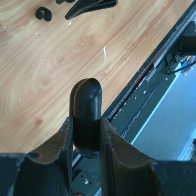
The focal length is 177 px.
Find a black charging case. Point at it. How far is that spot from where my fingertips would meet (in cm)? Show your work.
Where the fingertips would meet: at (87, 120), depth ≈ 14.9 cm
Black charging case: at (88, 98), depth ≈ 13.2 cm
Ahead = object depth − fingertip depth = 13.2 − 14.9 = -1.7 cm
Right of the fingertips ≈ 0.1 cm
Down from the fingertips ≈ -1.8 cm
Distance = √(ahead² + right² + down²) = √((-1.7)² + 0.1² + (-1.8)²) = 2.5 cm
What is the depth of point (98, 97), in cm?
13.7
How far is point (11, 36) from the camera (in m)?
0.281
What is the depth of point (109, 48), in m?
0.410
